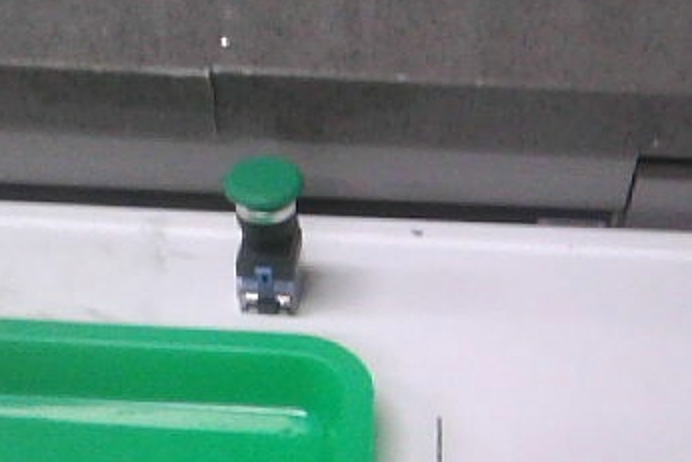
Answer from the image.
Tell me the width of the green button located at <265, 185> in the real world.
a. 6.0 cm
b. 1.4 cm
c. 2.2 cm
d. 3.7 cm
d. 3.7 cm
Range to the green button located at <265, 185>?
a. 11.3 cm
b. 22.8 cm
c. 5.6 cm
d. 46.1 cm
d. 46.1 cm
